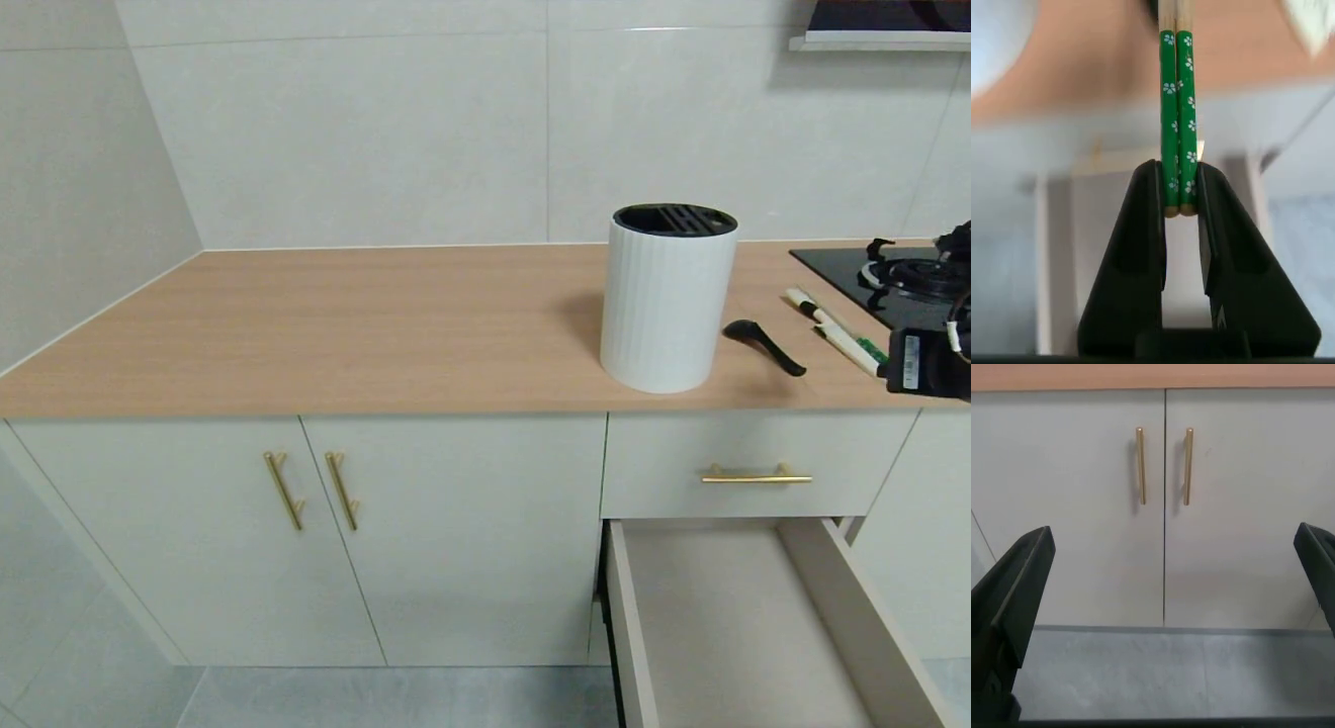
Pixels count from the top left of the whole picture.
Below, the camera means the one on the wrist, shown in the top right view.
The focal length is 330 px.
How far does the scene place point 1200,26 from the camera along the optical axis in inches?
10.86

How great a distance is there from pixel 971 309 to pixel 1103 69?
1.00 metres

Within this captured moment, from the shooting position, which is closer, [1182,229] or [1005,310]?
[1182,229]

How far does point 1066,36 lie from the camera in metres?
0.28

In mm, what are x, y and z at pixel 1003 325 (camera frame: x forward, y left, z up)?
(968, 441, -424)

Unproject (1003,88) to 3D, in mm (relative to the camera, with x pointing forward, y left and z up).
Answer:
(278, 125, 78)

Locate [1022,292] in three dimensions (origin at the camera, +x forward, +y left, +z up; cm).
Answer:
(98.6, 39.1, -33.1)

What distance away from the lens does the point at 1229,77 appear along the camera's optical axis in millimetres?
260

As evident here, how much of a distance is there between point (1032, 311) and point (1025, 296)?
0.171 feet

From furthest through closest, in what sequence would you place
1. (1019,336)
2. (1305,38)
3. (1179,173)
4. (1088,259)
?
(1019,336), (1088,259), (1305,38), (1179,173)

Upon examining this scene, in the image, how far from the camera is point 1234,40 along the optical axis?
26.8 centimetres

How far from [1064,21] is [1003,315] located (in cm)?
94.9

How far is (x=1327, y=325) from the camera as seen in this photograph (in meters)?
0.87

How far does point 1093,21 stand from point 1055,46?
39 millimetres

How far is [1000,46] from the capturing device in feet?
0.83

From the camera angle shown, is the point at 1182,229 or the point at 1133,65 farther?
the point at 1182,229

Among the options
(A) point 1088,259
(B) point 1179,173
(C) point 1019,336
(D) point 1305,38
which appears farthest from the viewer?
(C) point 1019,336

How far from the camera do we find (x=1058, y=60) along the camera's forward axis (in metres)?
0.27

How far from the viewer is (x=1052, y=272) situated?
509mm

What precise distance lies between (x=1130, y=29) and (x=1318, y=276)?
88.3 centimetres

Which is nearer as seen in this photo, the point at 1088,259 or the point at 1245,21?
the point at 1245,21

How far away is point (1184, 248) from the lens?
0.63 m

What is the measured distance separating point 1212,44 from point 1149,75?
57mm
